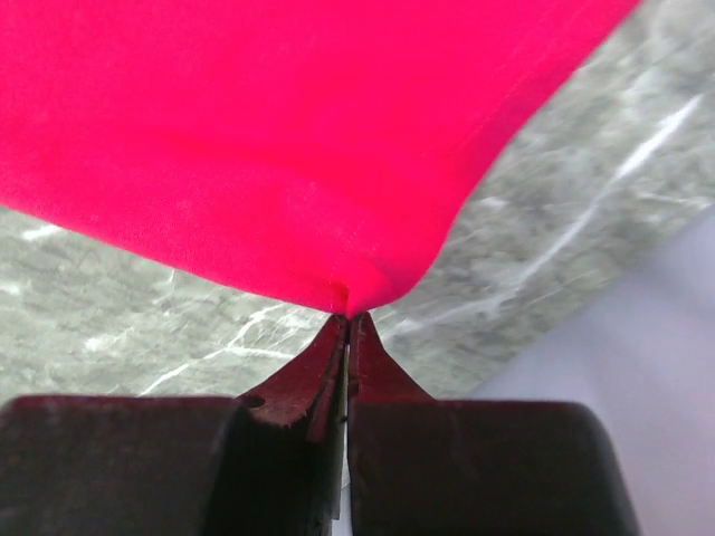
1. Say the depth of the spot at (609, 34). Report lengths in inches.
4.8 in
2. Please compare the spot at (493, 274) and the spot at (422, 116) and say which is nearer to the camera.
the spot at (422, 116)
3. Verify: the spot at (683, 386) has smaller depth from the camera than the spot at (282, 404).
no
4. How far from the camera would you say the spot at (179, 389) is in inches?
7.9 in
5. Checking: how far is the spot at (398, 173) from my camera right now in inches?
5.9 in
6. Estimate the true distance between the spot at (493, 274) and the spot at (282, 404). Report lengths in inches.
4.7 in
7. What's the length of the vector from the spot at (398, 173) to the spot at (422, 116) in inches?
0.8 in
